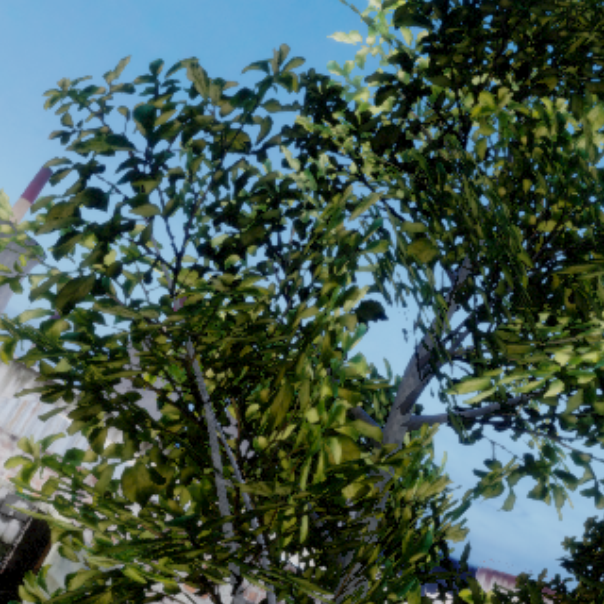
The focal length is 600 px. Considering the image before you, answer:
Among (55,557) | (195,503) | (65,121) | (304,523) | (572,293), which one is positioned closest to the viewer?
(304,523)

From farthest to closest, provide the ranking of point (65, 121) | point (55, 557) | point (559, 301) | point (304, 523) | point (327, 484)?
point (55, 557), point (559, 301), point (65, 121), point (304, 523), point (327, 484)

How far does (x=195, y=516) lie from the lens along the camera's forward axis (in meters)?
2.07

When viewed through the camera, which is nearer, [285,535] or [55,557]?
[285,535]

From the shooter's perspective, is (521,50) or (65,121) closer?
(65,121)

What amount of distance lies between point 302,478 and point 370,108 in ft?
13.3

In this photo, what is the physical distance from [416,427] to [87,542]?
7.37 m

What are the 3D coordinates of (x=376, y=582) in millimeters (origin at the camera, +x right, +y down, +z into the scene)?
(351, 1332, 2904)

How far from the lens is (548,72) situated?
473 centimetres

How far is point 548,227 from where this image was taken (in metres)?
4.38

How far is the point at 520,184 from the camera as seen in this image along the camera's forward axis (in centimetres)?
458

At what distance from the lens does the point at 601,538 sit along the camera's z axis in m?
11.4

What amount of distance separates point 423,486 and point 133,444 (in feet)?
4.85

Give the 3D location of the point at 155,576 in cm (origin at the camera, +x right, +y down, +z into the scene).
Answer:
(-52, 96, 211)

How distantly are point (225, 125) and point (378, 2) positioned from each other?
366 cm

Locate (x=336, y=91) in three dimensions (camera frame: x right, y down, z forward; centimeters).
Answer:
(31, -194, 556)

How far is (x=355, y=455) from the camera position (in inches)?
131

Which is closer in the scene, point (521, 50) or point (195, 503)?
point (195, 503)

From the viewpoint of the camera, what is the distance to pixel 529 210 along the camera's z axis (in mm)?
4625

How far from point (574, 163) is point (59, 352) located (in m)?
2.97

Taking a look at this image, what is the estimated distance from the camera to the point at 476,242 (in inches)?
147

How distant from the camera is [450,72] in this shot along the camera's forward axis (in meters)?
4.96

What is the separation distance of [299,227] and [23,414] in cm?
1053
